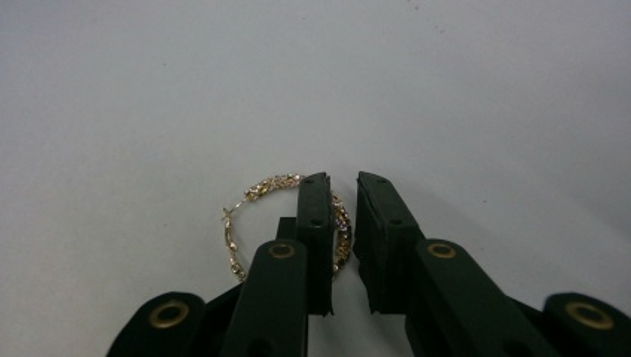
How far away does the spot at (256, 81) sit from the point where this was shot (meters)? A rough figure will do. 0.14 m
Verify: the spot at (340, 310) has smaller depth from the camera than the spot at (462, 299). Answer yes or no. No
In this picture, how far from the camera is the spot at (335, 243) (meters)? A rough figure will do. 0.10 m
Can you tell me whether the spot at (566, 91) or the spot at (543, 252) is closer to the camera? The spot at (543, 252)
